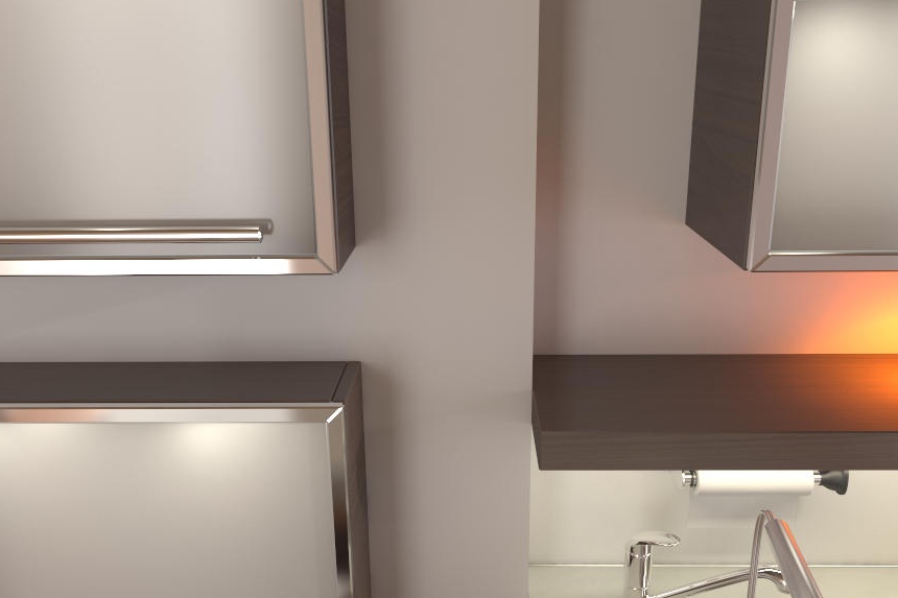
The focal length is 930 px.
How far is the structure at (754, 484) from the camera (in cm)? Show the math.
Endpoints: (680, 482), (848, 482)
True size ≈ 24.9 cm
Size in pixels = 848 − 680 = 168 px
Distance from the camera = focal length × true size ÷ size in pixels = 930 × 24.9 ÷ 168 = 137.8 cm
